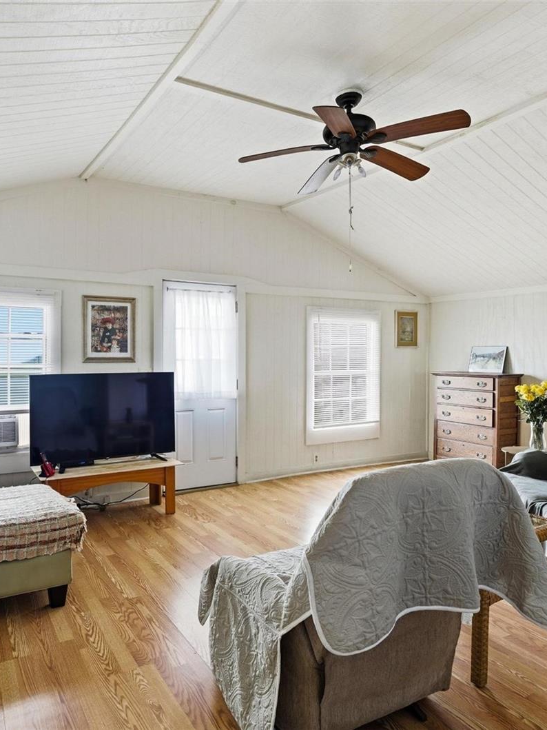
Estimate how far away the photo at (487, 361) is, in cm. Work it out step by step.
Edge pixels: (469, 360), (506, 360)
Actual size ≈ 42.3 cm
Size in the image = 506 - 469 = 37 px
Focal length ≈ 490 px
Depth = focal length × actual size / size in the image = 490 × 42.3 / 37 = 560.2 cm
